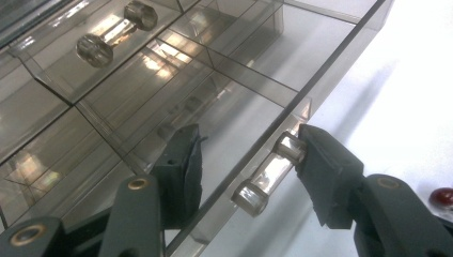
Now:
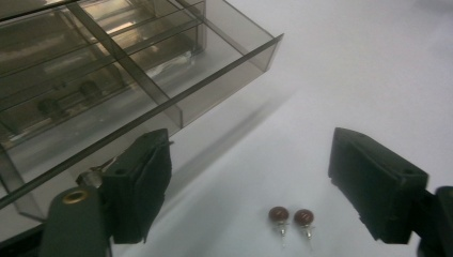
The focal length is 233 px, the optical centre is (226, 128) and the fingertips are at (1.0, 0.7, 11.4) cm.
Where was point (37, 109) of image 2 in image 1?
[158, 136]
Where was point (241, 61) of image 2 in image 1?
[357, 30]
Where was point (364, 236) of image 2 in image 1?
out of view
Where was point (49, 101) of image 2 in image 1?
[165, 125]
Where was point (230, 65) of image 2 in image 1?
[347, 38]
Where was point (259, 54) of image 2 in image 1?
[373, 15]
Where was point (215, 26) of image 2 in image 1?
[300, 2]
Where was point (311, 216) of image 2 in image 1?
out of view
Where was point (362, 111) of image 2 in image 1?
out of view
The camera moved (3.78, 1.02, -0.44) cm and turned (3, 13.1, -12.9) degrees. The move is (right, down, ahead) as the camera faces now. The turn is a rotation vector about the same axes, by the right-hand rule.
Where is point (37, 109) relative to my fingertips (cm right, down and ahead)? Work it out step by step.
Match in image 1: (158, 136)
Lens distortion: small
With the camera's turn undone = (158, 136) rotated by (-3, -13.1, 12.9) degrees = (94, 126)
Shift in x = 94 - 37 = 57 px
Pixels from centre = 94 - 226 = -132 px
Depth = (focal length × move right - pixels from centre × move ahead) / shift = (233 × 3.78 - (-132) × (-0.44)) / 57 = (880.74 - 58.08) / 57 = 822.66 / 57 = 14.4 cm
Right of the camera = (x - centre x) × depth / focal length = (37 - 226) × 14.4 / 233 = -11.7 cm
Down from the camera = (y - centre y) × depth / focal length = (109 - 128) × 14.4 / 233 = -1.2 cm
From the fingertips = (right, down, depth) - fingertips = (-11.7, -1.2, 14.4) - (1.0, 0.7, 11.4) = (-12.7, -1.9, 3.0) cm
Between the fingers? no
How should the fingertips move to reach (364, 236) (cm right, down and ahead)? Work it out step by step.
Match in image 1: out of view, so can't triangulate
Depth by eye ≈ 13.8 cm
Right of the camera = (x - centre x) × depth / focal length = (364 - 226) × 13.8 / 233 = 8.2 cm
Down from the camera = (y - centre y) × depth / focal length = (236 - 128) × 13.8 / 233 = 6.4 cm
From the fingertips = (right, down, depth) - fingertips = (8.2, 6.4, 13.8) - (1.0, 0.7, 11.4) = (7.2, 5.7, 2.4) cm
Between the fingers? no
